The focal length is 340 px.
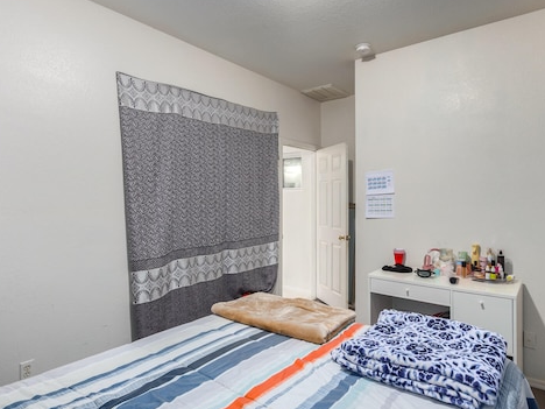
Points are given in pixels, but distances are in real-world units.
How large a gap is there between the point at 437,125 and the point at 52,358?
3.05 m

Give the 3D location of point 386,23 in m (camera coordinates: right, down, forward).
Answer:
(0.82, -1.29, 2.41)

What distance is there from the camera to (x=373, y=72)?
294cm

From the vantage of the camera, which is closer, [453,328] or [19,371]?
[453,328]

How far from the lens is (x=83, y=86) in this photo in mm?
2222

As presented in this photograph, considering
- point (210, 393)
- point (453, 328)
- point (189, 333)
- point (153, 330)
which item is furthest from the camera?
point (153, 330)

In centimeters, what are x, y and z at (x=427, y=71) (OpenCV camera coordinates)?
(124, -106, 266)

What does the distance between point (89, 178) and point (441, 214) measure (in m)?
2.53

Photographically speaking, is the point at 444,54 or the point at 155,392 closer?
the point at 155,392

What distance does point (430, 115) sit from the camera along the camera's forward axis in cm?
266

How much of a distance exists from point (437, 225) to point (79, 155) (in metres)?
2.58

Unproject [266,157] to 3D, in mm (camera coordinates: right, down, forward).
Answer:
(-59, -475, 3498)

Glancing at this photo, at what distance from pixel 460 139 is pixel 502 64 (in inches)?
22.5

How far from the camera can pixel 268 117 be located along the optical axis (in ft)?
11.6

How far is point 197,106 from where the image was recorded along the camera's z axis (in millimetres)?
2854

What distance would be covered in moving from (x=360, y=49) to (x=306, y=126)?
1.45m

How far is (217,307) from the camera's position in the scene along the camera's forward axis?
2.09 metres

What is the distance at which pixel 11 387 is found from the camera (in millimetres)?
1331

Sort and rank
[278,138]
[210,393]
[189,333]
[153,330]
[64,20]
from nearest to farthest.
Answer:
[210,393]
[189,333]
[64,20]
[153,330]
[278,138]

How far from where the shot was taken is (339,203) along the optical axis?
380 centimetres

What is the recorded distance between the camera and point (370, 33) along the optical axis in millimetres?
2550

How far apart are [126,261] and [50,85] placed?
3.91 ft

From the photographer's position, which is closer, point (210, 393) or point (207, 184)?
point (210, 393)
